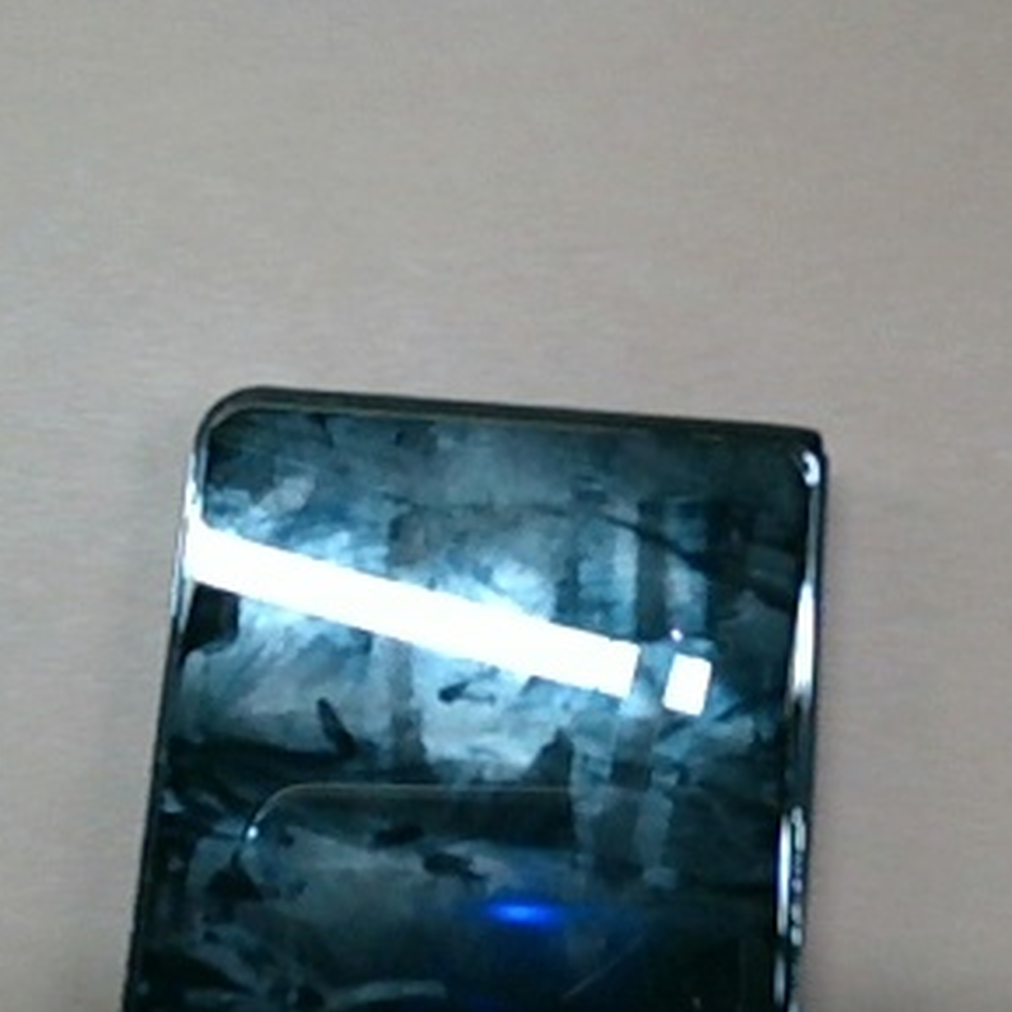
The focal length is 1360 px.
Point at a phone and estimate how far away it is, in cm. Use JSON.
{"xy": [460, 1003], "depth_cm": 14.3}
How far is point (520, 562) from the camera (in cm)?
15.0
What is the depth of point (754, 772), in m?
0.15
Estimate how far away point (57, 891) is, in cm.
15.8
